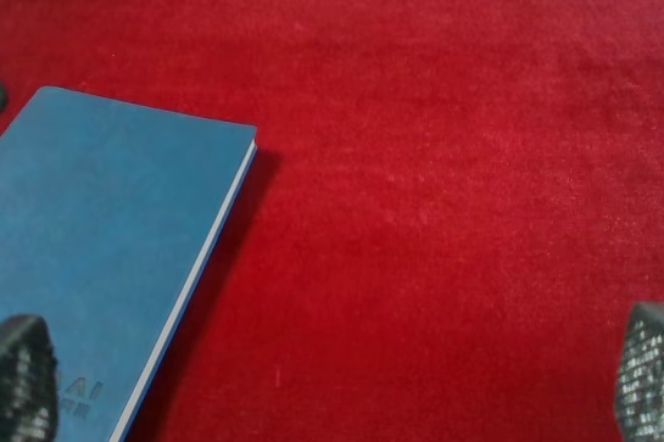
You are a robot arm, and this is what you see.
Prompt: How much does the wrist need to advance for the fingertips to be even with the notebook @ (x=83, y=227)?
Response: ~28.2 cm

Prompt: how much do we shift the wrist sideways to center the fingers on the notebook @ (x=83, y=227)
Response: 12.5 cm to the left

